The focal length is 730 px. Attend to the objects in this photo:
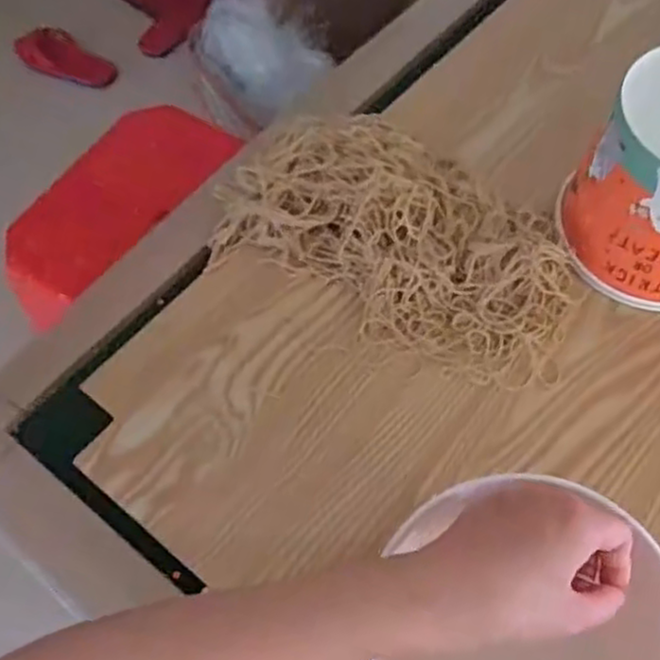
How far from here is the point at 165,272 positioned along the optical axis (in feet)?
2.087

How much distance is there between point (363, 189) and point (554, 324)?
184mm

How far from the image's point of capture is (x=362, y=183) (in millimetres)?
572

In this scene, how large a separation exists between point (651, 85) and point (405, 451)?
31.5 centimetres

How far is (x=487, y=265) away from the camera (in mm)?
568

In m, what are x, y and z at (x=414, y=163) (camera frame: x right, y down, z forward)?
(0.070, -0.135, 0.589)

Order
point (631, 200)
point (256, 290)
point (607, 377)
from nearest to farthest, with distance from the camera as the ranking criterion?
point (631, 200) → point (607, 377) → point (256, 290)

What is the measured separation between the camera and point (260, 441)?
0.552m

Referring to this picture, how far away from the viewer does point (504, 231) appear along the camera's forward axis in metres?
0.579

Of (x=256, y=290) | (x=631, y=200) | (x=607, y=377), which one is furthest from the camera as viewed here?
(x=256, y=290)

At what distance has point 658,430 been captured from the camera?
0.520 metres

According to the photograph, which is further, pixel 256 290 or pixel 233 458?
pixel 256 290

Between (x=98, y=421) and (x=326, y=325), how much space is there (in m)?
0.183

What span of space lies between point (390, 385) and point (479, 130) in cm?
25.2

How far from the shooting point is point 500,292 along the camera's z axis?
0.570 metres

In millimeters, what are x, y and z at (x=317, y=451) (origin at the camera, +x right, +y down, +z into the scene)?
(-8, 90, 541)

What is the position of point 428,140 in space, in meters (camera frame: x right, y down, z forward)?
(0.087, -0.165, 0.633)

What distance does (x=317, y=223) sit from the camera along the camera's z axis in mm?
605

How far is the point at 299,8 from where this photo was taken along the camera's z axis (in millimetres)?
1108

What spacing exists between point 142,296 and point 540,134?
1.224 ft

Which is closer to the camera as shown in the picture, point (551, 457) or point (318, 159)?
point (551, 457)

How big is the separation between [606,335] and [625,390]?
4.7 cm

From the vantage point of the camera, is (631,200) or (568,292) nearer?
(631,200)
